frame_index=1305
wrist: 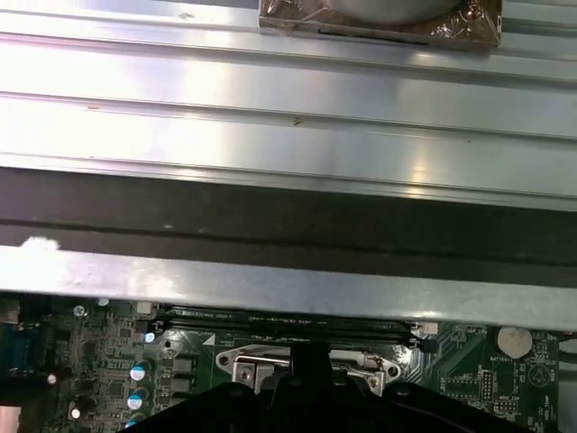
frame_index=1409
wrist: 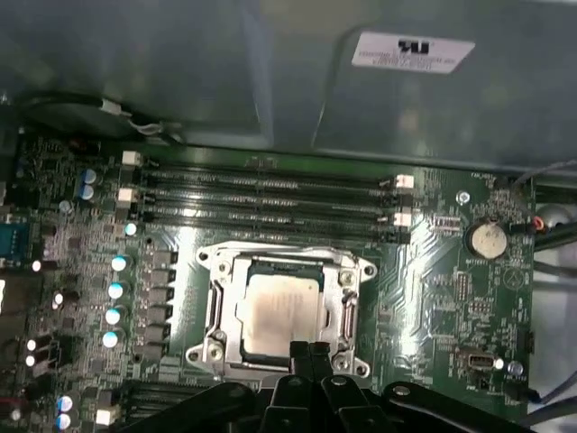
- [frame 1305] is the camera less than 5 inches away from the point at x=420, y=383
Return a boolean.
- False
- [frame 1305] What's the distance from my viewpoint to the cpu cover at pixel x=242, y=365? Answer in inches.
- 7.6 inches.
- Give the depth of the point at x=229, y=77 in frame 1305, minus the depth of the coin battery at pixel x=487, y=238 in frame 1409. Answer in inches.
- 1.3 inches.
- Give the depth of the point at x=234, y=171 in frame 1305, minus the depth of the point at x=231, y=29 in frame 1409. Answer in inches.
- 5.4 inches.
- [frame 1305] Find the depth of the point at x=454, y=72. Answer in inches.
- 9.4 inches.
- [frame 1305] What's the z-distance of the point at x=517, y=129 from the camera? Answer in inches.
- 9.3 inches.
